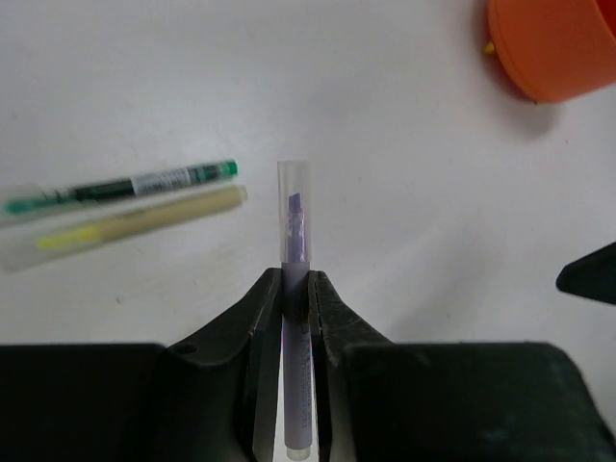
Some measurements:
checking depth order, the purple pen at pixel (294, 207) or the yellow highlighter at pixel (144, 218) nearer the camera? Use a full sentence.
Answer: Of the two, the purple pen at pixel (294, 207) and the yellow highlighter at pixel (144, 218), the one nearest the camera is the purple pen.
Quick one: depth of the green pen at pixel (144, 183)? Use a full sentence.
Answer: Measured from the camera, the green pen at pixel (144, 183) is 7.7 in away.
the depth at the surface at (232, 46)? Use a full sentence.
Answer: The depth of the surface at (232, 46) is 9.4 in.
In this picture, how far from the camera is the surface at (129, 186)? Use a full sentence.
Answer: The distance between the lens and the surface at (129, 186) is 7.6 in.
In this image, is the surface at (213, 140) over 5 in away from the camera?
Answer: Yes
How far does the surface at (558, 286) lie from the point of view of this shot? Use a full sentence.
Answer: In camera coordinates, the surface at (558, 286) has a depth of 6.8 in.
